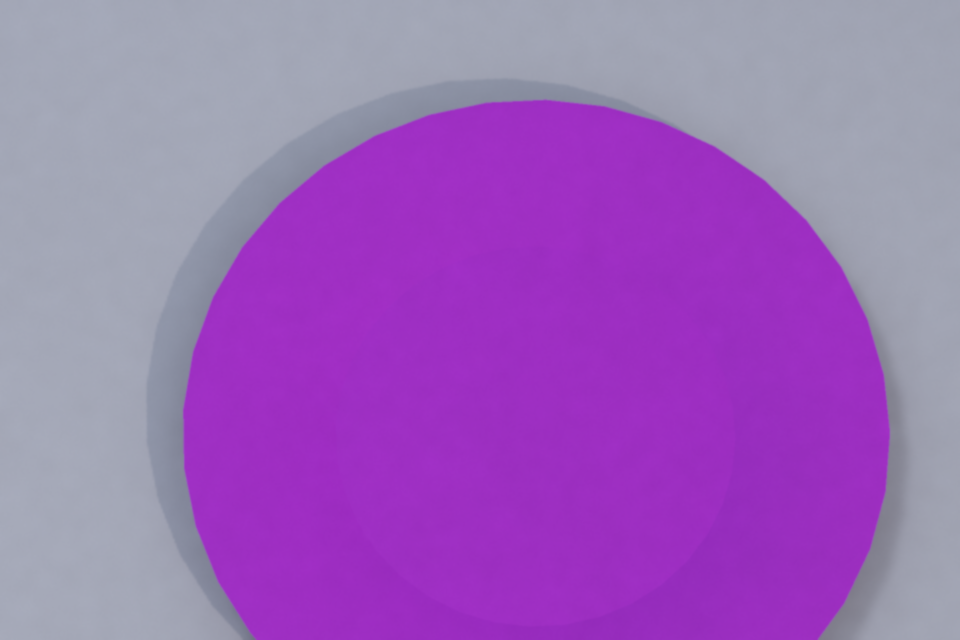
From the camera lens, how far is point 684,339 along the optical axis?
849mm

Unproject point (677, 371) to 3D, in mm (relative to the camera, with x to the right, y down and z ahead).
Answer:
(60, 16, 846)

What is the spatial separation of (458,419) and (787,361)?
0.100m

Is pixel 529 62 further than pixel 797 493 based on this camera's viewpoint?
Yes

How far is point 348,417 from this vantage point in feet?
2.759

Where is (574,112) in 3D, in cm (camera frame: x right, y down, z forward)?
(2.9, -6.4, 86.5)

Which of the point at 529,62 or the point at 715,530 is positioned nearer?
the point at 715,530

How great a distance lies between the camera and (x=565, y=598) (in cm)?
82.1

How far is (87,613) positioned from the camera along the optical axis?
0.824 m

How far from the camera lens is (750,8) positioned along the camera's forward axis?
0.892 meters

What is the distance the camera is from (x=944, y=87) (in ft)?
2.895

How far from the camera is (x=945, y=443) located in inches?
33.13

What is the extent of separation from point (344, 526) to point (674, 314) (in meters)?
0.120

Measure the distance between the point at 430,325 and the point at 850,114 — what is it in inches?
5.90

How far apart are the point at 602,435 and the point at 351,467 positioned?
0.076 metres

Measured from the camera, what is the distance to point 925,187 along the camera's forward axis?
34.27 inches
